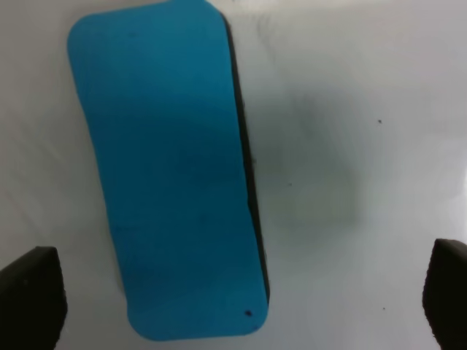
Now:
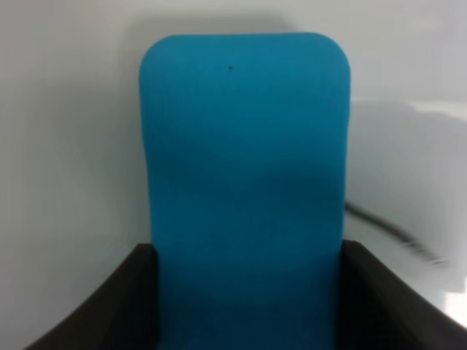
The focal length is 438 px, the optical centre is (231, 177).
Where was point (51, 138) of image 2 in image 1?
out of view
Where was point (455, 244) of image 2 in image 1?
out of view
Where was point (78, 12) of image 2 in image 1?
out of view
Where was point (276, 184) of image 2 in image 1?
out of view
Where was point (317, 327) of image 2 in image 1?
out of view
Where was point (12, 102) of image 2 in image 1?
out of view
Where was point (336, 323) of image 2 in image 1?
out of view
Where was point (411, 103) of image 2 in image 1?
out of view
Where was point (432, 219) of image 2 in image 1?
out of view
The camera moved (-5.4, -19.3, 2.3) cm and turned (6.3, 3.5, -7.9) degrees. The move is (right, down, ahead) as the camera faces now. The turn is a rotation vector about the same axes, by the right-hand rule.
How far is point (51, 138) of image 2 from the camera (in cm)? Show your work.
Same point in image 1: out of view, so can't triangulate
Depth by eye ~ 14.5 cm
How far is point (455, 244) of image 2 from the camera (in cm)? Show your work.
Same point in image 1: out of view, so can't triangulate
Depth by eye ~ 13.4 cm
